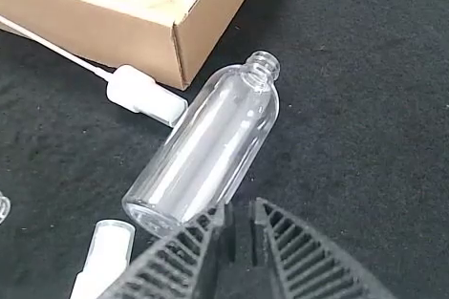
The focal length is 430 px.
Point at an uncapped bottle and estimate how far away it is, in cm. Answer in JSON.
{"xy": [205, 151], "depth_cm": 19.4}
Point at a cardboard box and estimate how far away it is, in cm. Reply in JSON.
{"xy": [110, 32], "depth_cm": 23.6}
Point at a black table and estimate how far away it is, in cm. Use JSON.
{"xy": [426, 112], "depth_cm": 24.8}
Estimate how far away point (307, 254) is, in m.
0.10
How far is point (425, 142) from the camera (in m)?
0.24
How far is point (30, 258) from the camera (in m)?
0.20
